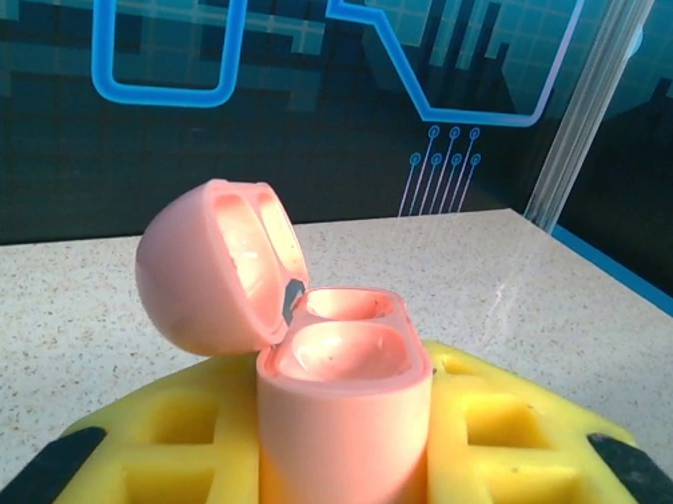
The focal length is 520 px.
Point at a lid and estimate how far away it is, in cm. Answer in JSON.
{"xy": [222, 275], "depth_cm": 6.2}
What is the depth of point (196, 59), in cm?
49.4
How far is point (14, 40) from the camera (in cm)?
41.6
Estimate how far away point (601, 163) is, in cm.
77.8
